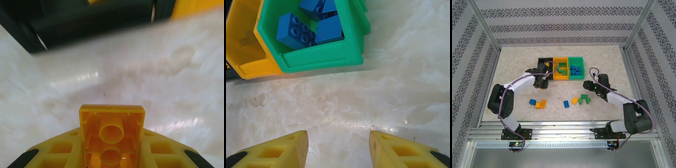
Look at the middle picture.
Query: Say the move that gets the fingers lined up with the green bin near [320, 59].
Result: 0.021 meters to the left, 0.029 meters up.
Query: What advance is still needed to bring the fingertips level with the green bin near [320, 59]?
Result: 0.090 meters.
